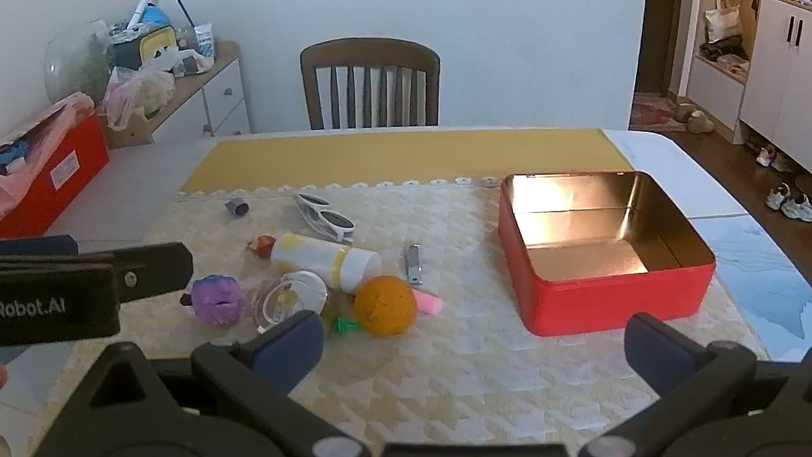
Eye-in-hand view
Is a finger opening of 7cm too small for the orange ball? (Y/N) N
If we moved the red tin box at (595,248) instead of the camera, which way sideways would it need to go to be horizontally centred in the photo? left
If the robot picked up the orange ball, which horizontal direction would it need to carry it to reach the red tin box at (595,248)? right
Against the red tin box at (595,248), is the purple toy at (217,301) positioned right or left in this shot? left
